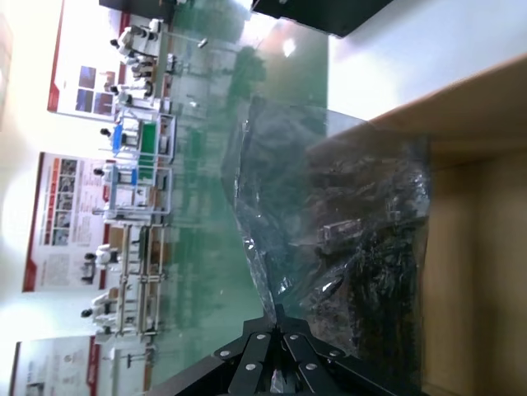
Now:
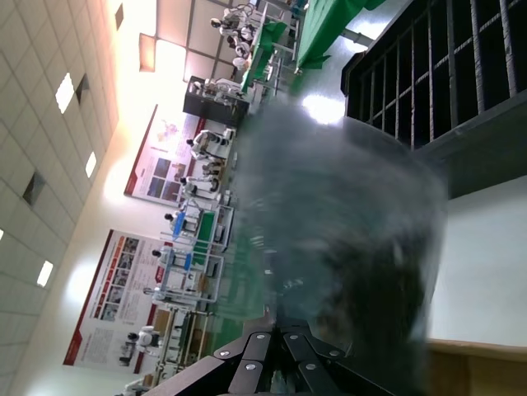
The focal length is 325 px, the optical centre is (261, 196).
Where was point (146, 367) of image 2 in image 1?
[110, 282]
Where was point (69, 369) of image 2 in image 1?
[30, 295]
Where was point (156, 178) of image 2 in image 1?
[83, 90]
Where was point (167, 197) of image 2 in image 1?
[100, 111]
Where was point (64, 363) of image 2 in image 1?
[24, 290]
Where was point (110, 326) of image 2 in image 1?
[64, 250]
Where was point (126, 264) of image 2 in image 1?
[67, 187]
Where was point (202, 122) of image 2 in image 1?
[126, 18]
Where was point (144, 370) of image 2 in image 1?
[108, 285]
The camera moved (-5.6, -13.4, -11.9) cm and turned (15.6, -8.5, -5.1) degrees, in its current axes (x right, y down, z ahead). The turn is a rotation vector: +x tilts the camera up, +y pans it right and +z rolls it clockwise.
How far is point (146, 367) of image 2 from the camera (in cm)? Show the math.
In image 1: (110, 282)
Lens distortion: small
Corrected for the turn = (110, 282) rotated by (-15.6, 8.5, 5.1) degrees = (141, 365)
Parallax in x = 141 - 146 = -5 px, too small to triangulate
Depth by eye ≈ 694.0 cm
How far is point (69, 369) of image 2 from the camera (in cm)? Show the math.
In image 1: (30, 295)
Lens distortion: small
Corrected for the turn = (30, 295) rotated by (-15.6, 8.5, 5.1) degrees = (63, 367)
Parallax in x = 63 - 69 = -6 px, too small to triangulate
Depth by eye ≈ 660.5 cm
